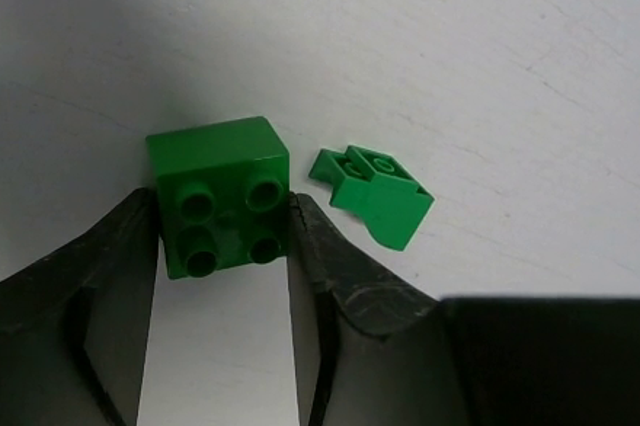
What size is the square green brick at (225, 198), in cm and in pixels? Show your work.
Actual size ≈ 3.7 cm
Endpoints: (214, 123), (236, 266)
Size in the image = √((236 − 214)² + (266 − 123)²) = 145 px
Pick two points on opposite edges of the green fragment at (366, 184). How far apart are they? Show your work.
Actual size ≈ 3.6 cm
Endpoints: (324, 150), (418, 227)
Size in the image = √((418 − 324)² + (227 − 150)²) = 122 px
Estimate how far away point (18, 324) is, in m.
0.063
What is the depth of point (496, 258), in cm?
20.7
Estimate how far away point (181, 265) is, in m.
0.144
